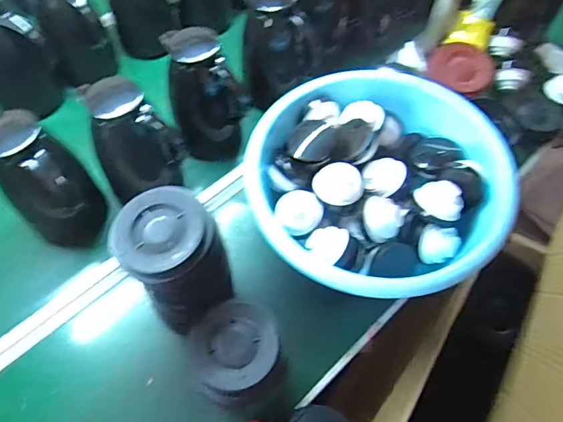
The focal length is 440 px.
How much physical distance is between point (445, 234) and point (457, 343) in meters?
0.264

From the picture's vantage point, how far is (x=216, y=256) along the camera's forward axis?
618 mm

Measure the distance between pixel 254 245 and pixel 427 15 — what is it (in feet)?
2.137

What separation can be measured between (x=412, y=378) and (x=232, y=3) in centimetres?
84.3

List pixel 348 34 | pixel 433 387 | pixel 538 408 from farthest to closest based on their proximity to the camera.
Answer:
pixel 348 34 → pixel 433 387 → pixel 538 408

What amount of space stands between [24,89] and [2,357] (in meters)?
0.519

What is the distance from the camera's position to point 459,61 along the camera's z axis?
85.7 centimetres

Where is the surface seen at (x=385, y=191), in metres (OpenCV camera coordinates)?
(0.162, -0.031, 0.686)

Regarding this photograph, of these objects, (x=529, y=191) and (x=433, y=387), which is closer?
(x=433, y=387)

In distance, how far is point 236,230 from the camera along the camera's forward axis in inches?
29.31

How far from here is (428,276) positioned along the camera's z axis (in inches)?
22.37

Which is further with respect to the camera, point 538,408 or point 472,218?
point 472,218

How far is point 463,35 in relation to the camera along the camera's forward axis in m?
0.937

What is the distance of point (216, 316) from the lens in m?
0.569

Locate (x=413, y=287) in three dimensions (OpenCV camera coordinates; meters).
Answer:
(0.173, 0.100, 0.573)

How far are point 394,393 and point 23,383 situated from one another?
549mm

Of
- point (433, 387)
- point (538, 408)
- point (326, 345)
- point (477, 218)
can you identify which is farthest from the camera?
point (433, 387)

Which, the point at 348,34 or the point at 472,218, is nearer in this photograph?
the point at 472,218

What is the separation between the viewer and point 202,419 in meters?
0.592

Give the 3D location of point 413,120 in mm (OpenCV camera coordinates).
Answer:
(223, -153, 738)

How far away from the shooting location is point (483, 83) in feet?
2.751

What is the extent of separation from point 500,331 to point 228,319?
0.470 metres

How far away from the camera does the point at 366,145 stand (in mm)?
693
